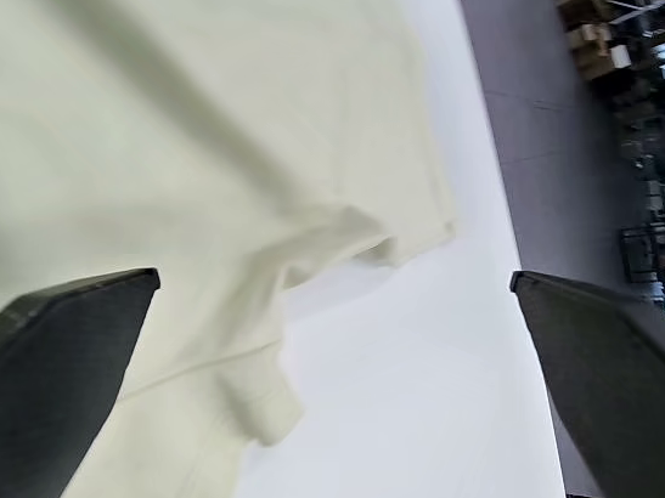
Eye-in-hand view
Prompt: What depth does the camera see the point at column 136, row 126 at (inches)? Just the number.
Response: 6.2

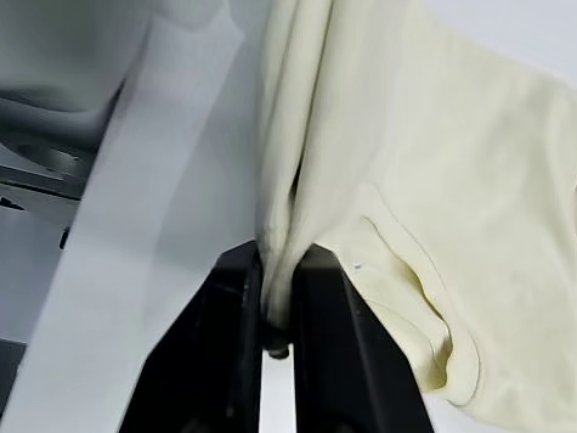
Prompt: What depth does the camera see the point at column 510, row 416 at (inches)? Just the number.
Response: 8.1

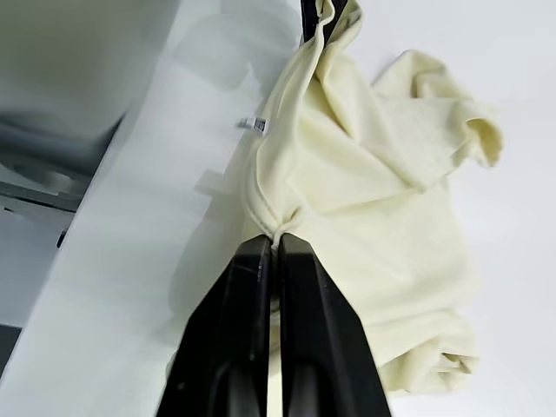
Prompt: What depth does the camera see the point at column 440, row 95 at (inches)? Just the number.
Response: 8.8

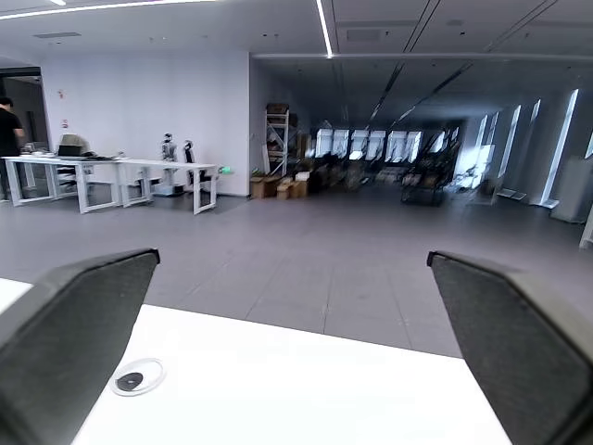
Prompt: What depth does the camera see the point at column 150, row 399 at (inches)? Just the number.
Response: 12.1

